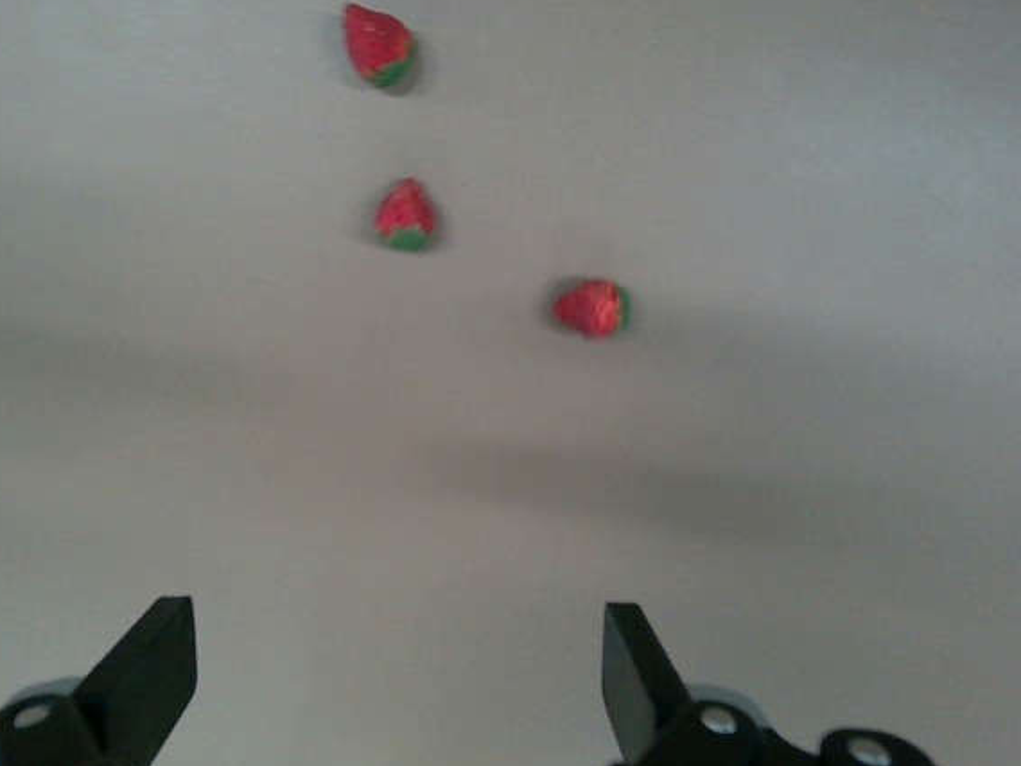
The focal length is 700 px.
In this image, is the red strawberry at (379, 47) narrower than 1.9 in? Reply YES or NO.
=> YES
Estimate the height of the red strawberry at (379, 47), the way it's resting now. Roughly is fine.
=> 1 in
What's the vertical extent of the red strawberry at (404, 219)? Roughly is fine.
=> 1 in
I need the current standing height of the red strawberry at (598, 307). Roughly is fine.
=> 1 in
